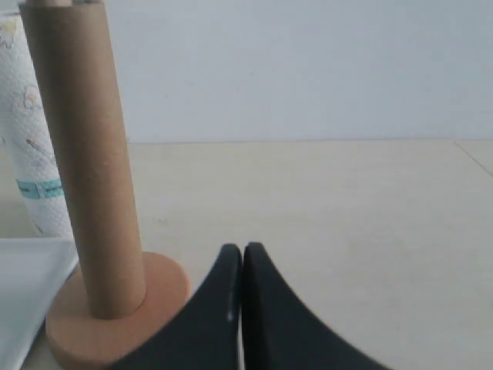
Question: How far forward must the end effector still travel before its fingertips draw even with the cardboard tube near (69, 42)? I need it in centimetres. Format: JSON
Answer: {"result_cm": 13.8}

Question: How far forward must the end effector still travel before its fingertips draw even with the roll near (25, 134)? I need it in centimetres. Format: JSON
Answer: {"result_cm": 28.2}

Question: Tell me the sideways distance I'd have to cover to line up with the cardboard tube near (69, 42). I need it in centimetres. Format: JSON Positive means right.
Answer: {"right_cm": -10.2}

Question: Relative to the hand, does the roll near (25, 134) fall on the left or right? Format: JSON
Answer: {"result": "left"}

